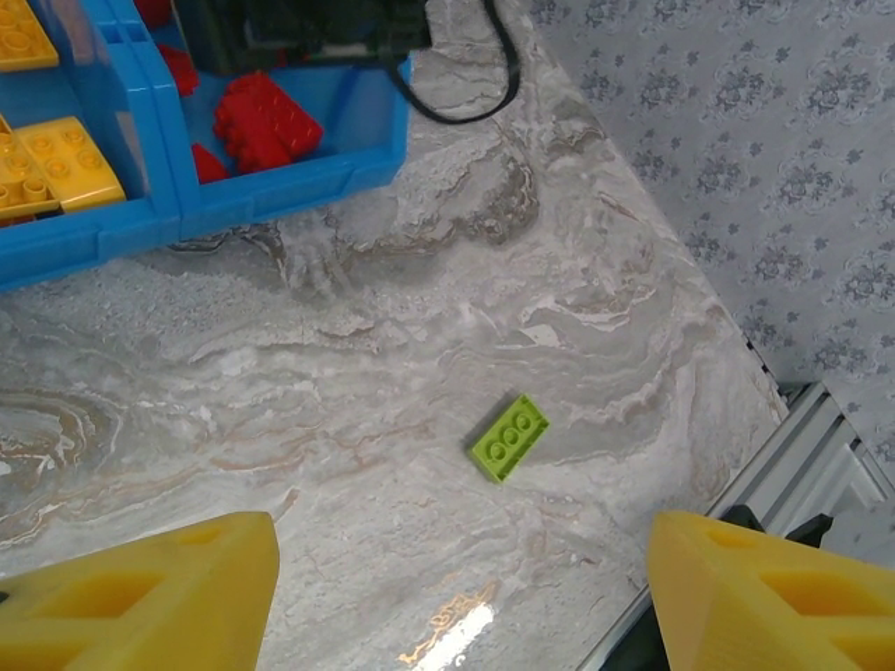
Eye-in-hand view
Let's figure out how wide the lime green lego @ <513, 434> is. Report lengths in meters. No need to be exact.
0.03 meters.
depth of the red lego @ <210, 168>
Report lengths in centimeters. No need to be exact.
35 centimeters.
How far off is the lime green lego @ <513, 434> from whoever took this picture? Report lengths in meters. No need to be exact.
0.40 meters.
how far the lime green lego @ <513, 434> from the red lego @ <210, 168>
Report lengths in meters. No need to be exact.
0.27 meters.
